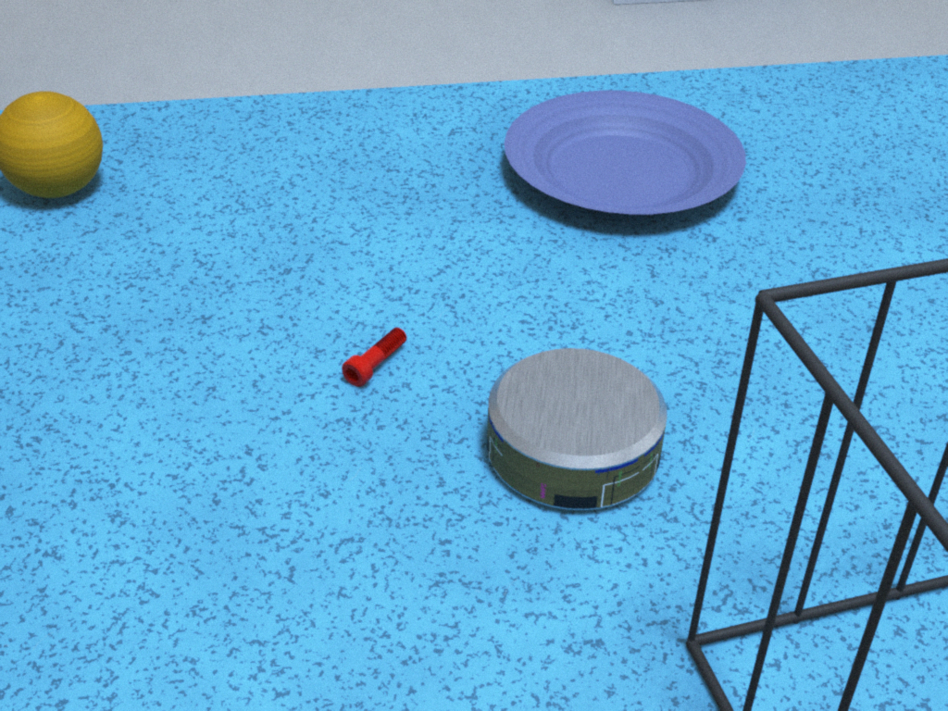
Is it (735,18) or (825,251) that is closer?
(825,251)

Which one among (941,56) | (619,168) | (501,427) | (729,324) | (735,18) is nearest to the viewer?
(501,427)

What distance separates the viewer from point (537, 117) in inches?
33.60

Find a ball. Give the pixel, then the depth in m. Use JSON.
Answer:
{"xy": [49, 144], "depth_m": 0.754}

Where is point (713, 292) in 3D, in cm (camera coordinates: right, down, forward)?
(13.7, -3.6, 73.6)

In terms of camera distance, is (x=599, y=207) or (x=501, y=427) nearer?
(x=501, y=427)

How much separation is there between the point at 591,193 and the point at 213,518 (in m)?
0.339

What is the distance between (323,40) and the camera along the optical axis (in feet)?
9.444

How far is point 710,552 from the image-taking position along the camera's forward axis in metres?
0.502

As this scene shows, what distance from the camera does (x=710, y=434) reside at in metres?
0.644

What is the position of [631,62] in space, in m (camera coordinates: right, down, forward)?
(0.347, -0.644, 2.828)

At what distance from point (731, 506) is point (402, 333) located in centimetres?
19.6

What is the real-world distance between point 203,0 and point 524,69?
2.664 feet

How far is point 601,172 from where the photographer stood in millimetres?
826

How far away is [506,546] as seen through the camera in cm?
58.3

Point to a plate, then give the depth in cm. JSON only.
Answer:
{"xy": [625, 152], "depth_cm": 84.7}

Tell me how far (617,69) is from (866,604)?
2.362 metres

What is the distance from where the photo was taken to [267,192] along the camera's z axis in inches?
31.79

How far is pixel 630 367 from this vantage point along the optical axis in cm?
62.8
